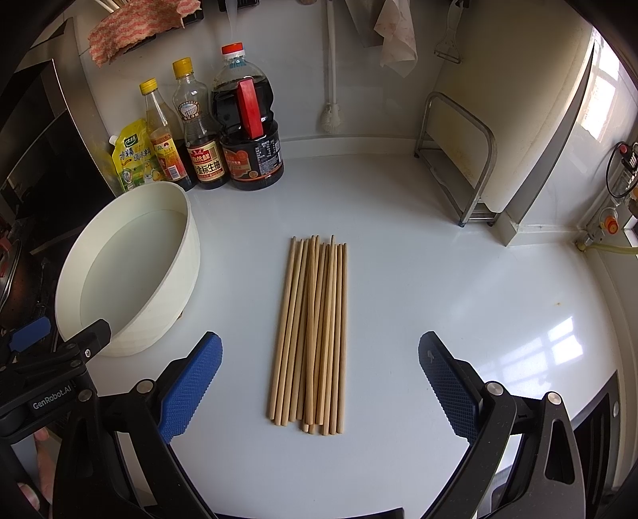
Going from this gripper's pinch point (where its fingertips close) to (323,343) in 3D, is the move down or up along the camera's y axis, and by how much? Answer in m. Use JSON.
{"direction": "down", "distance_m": 0.040}

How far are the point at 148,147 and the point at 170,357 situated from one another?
1.348 feet

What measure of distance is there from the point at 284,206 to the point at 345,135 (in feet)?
0.67

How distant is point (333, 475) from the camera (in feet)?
0.61

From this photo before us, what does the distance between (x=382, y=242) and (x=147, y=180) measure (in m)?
0.49

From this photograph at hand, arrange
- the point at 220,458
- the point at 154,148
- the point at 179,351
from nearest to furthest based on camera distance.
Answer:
the point at 220,458 < the point at 179,351 < the point at 154,148

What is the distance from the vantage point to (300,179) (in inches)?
16.54

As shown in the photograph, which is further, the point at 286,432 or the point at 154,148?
the point at 154,148

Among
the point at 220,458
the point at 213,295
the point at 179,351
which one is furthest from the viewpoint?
the point at 213,295

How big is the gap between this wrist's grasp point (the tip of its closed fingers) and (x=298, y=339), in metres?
0.14

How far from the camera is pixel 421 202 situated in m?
0.38

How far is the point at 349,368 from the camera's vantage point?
0.25 meters

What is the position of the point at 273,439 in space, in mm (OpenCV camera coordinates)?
(-49, 173, 209)

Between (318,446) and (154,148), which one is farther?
(154,148)

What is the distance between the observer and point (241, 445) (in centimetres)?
20.3

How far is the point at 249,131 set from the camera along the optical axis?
12.30 inches

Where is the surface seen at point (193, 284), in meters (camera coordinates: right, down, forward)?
(-0.166, 0.016, 0.291)

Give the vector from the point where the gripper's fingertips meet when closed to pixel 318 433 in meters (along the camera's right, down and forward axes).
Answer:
(-0.003, 0.128, 0.083)

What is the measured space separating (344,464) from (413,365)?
0.438 ft

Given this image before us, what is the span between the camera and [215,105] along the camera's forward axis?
0.909ft

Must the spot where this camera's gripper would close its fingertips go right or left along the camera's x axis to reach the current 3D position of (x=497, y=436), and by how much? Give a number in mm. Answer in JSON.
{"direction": "right", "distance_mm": 48}

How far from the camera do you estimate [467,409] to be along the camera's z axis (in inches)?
2.44

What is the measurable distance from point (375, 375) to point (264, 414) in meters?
0.13

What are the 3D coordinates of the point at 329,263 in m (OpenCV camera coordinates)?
(0.012, -0.011, 0.313)

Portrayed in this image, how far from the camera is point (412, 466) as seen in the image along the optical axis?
0.18 m

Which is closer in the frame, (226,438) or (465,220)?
(226,438)

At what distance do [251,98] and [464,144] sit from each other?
326 millimetres
